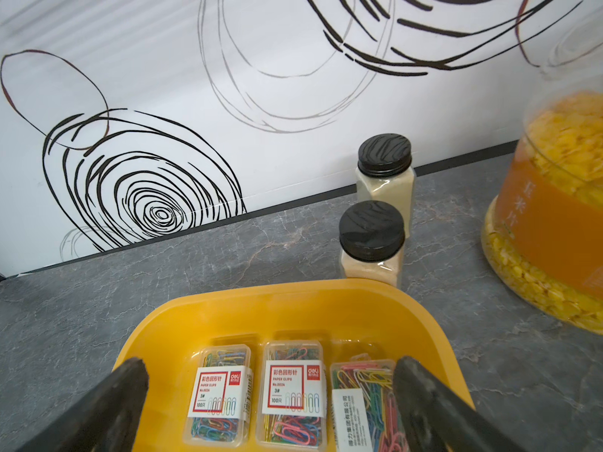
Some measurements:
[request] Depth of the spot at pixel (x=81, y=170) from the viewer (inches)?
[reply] 13.5
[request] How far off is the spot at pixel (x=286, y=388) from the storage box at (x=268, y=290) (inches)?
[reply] 2.8
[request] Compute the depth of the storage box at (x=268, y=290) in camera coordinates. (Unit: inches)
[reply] 8.1
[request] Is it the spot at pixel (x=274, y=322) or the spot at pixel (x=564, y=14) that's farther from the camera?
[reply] spot at pixel (x=564, y=14)
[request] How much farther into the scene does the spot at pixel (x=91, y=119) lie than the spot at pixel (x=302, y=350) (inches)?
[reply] 3.3
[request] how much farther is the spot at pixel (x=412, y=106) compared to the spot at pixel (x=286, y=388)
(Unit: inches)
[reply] 5.1
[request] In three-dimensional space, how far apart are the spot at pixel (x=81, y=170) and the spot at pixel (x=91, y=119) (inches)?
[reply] 3.6
